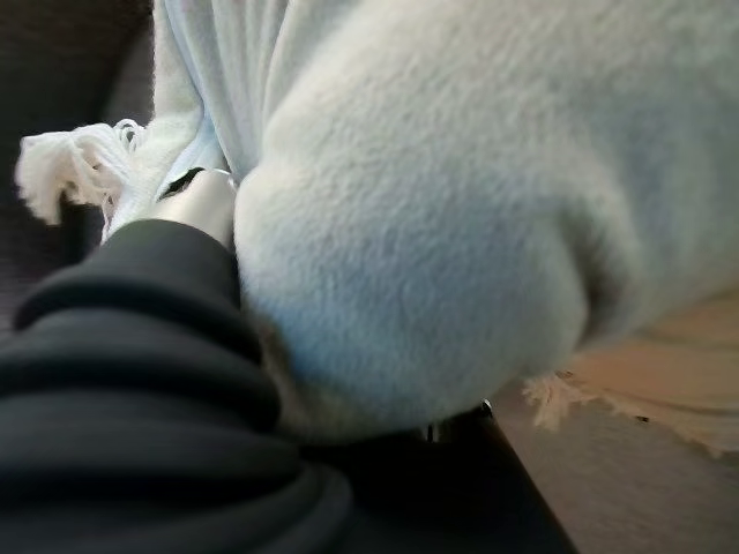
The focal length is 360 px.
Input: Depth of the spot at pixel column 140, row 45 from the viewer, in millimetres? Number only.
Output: 533
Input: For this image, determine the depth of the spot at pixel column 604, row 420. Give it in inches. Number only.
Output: 17.7
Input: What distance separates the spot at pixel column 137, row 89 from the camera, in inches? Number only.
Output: 19.9
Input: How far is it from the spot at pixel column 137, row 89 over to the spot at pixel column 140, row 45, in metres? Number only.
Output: 0.080
